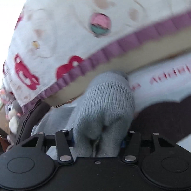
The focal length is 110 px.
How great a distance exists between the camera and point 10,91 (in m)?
0.754

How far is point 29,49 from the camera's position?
415 mm

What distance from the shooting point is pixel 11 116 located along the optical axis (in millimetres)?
656

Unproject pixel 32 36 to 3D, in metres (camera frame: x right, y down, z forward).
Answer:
(-0.272, -0.257, 0.367)

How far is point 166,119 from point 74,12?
37.2cm

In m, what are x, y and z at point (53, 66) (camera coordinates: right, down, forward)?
(-0.183, -0.127, 0.445)

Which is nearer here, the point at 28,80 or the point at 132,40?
the point at 132,40

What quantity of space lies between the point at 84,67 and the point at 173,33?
330mm

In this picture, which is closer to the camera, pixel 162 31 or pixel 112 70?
pixel 162 31

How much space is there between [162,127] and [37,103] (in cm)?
53.7

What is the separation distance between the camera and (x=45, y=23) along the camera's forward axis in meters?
0.313

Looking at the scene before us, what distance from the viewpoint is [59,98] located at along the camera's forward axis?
59.6cm

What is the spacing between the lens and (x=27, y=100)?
2.219 ft

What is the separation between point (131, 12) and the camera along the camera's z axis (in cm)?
22.8

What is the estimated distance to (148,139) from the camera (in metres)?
0.079

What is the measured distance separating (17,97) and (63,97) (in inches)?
16.56

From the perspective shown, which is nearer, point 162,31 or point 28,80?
point 162,31
